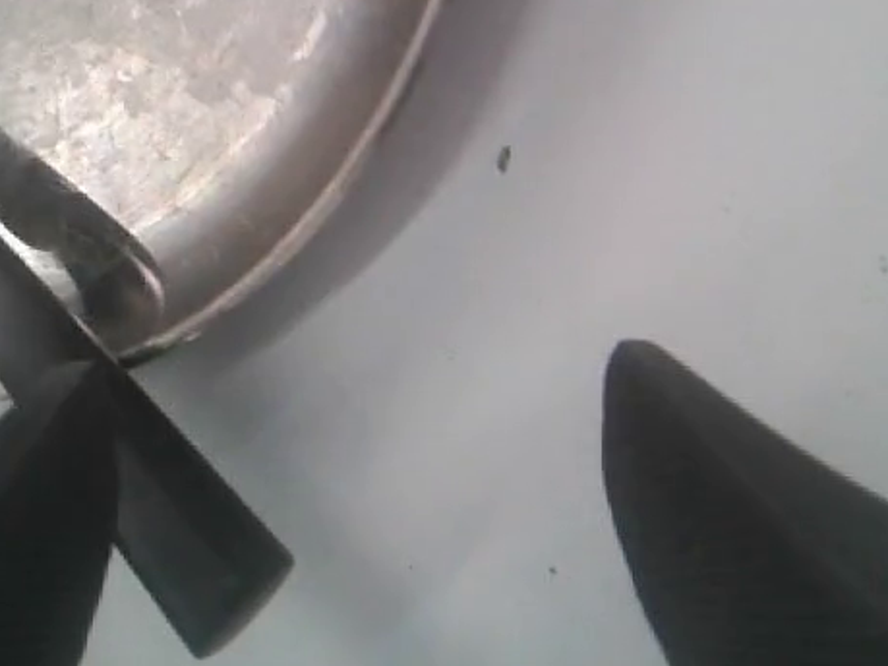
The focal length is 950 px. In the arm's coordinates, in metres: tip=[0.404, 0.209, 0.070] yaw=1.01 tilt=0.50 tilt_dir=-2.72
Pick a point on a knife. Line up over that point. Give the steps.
Knife: at (204, 554)
Where the gripper would land: (473, 369)
Offset right in the image ≈ -0.035 m
Offset up in the image ≈ -0.027 m
Image right, in the arm's axes = (cos(yaw), sin(yaw)) = (cos(1.01), sin(1.01)) = (0.532, 0.847)
Image up, in the arm's axes = (-sin(yaw), cos(yaw)) = (-0.847, 0.532)
Move = offset right · image right + offset up · image up = -0.035 · (0.532, 0.847) + (-0.027) · (-0.847, 0.532) = (0.004, -0.044) m
New position = tip + move = (0.404, 0.209) + (0.004, -0.044) = (0.408, 0.165) m
Distance to move = √(0.004² + (-0.044)²) = 0.044 m
Lined up before the move (within 0.02 m)? 0.044 ≥ 0.02, so no
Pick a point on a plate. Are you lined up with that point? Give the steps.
Plate: at (148, 26)
Where the gripper would land: (473, 369)
Offset right in the image ≈ -0.070 m
Offset up in the image ≈ 0.065 m
Image right, in the arm's axes = (cos(yaw), sin(yaw)) = (cos(1.01), sin(1.01)) = (0.532, 0.847)
Image up, in the arm's axes = (-sin(yaw), cos(yaw)) = (-0.847, 0.532)
Move = offset right · image right + offset up · image up = -0.070 · (0.532, 0.847) + 0.065 · (-0.847, 0.532) = (-0.092, -0.025) m
New position = tip + move = (0.404, 0.209) + (-0.092, -0.025) = (0.312, 0.184) m
Distance to move = √((-0.092)² + (-0.025)²) = 0.095 m
Lined up (within 0.02 m)? 0.095 ≥ 0.02, so no
